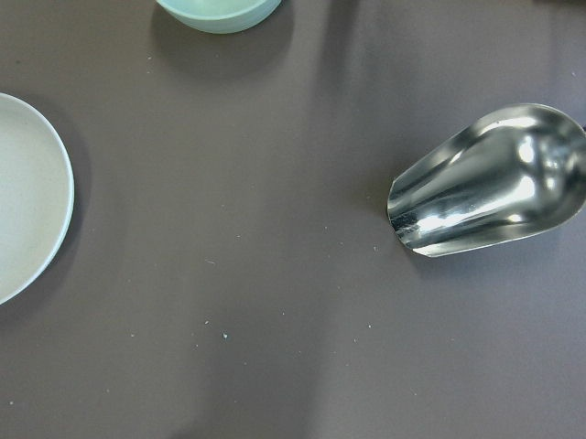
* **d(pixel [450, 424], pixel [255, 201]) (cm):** 23
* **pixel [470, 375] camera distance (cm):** 33
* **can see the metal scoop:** 1
